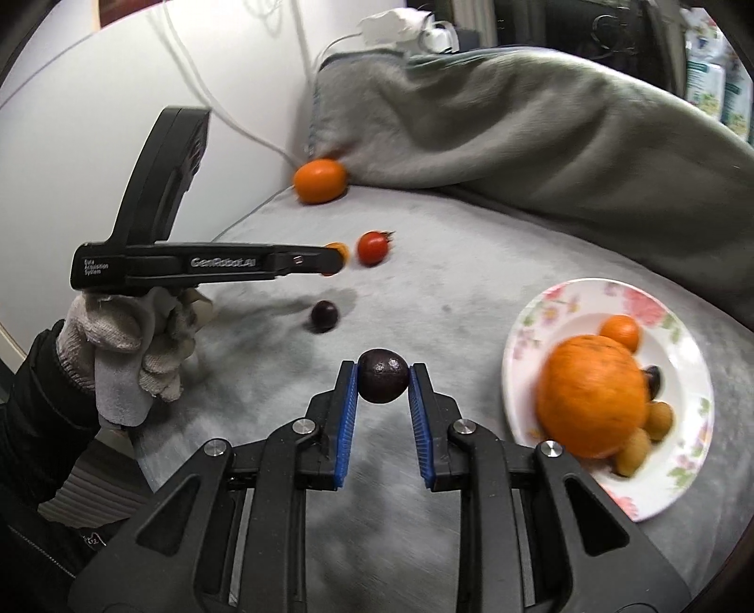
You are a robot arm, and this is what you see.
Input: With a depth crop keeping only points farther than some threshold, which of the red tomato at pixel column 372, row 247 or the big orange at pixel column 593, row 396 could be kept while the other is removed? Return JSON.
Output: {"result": "the red tomato"}
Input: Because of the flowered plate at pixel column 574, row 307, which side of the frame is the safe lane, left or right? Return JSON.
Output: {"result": "left"}
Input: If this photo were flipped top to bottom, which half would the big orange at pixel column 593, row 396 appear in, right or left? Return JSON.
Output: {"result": "right"}
